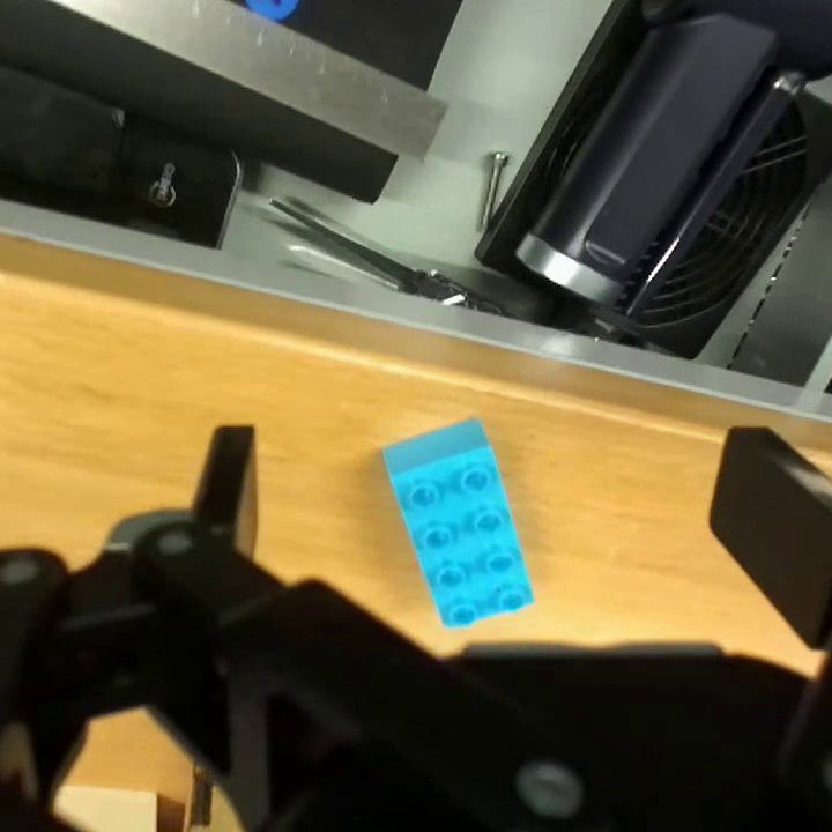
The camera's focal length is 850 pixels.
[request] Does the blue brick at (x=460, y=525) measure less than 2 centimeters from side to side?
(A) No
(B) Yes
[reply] (A)
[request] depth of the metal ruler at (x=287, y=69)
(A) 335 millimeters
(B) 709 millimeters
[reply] (A)
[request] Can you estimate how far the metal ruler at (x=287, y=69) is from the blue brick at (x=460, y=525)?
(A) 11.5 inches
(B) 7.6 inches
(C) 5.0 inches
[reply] (B)
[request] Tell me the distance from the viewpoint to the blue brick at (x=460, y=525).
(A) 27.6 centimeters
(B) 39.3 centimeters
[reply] (A)
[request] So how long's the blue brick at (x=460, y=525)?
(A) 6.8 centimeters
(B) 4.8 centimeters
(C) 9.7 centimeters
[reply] (A)
